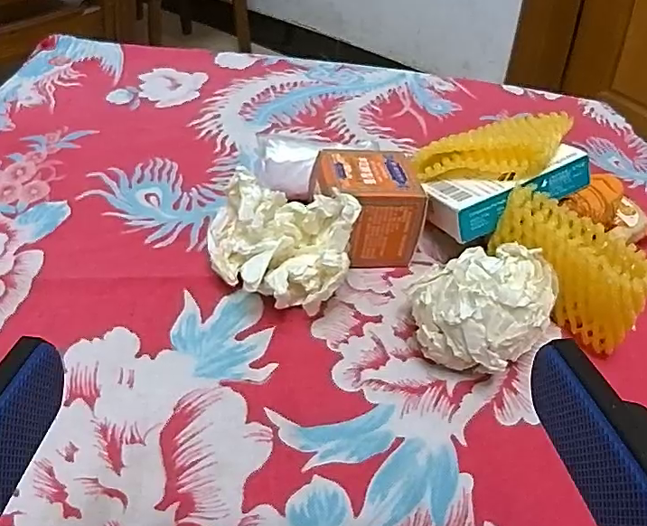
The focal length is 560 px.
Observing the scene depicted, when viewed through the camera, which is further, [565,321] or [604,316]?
[565,321]

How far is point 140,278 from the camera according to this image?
0.265 metres

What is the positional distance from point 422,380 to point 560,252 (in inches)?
3.34

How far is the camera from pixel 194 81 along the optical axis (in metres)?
0.435

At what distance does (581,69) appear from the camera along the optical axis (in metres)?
1.483

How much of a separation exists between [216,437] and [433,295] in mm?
103

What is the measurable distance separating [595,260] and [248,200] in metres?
0.158

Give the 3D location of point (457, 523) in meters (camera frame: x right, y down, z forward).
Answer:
(0.049, 0.098, 0.187)

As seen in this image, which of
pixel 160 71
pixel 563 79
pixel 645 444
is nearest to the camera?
pixel 645 444

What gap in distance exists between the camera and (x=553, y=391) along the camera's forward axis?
0.105 meters

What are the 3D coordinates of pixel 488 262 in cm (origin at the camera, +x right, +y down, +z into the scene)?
(6.6, 0.1, 21.9)

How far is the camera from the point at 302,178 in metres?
0.311

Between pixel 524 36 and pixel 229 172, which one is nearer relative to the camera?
pixel 229 172

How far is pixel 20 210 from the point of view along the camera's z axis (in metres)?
0.291

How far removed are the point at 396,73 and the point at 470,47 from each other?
43.40 inches

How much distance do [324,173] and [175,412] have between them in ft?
0.431

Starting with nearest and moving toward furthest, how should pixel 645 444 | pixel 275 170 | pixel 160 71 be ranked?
pixel 645 444, pixel 275 170, pixel 160 71

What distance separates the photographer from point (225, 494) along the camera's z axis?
0.189 meters

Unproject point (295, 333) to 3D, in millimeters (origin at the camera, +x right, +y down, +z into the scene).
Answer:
(-13, 32, 251)

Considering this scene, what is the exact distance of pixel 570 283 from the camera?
0.788 feet

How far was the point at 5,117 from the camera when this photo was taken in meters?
0.368

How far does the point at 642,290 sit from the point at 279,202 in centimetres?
17.0
